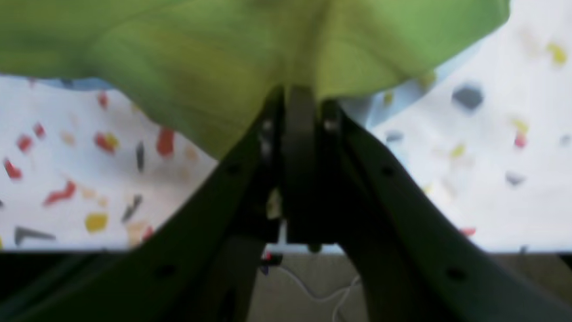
**Give me the range from the camera to point x=447, y=275. Give it in centimeters.**
5.7 cm

**Along the viewing direction, how far away is point x=447, y=240? Give it in centimeters.**
6.4 cm

**Has point x=487, y=84 got more than 12 cm of space between it and the camera?**
yes

**Find out if point x=258, y=138 is farther than 3.8 cm from the camera**
yes

**Distance, point x=145, y=290 to point x=258, y=138? Give it in centimeters.**
4.9 cm

**How far does point x=446, y=128 lie from the point of view of this shot? Give it in centimeters.**
16.5 cm

**Calculate the distance from point x=487, y=84 to point x=447, y=240. Give it in centimeters.**
12.3 cm

